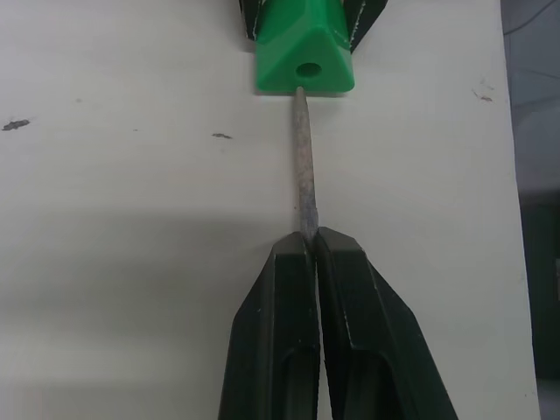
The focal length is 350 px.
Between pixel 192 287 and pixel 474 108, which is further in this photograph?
pixel 474 108

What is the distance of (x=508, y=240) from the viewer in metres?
0.117

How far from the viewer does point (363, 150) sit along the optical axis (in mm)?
116

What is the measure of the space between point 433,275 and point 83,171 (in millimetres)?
115

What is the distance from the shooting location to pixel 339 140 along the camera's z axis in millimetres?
116

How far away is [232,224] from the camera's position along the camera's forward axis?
0.347ft

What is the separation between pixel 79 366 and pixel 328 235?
0.077 meters

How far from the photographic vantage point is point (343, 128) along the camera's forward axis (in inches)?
4.62

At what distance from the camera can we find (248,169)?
110 millimetres

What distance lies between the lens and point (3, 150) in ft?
0.346

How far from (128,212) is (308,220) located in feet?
0.179

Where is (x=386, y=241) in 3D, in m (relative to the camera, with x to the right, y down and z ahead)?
(0.034, 0.010, 0.110)

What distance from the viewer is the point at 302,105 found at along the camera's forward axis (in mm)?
114

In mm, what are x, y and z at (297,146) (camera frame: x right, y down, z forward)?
(6, -21, 112)

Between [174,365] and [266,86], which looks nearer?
[174,365]

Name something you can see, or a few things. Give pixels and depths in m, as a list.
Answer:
- green block (304, 52): 0.102 m

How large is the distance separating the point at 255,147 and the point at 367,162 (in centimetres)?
3.8
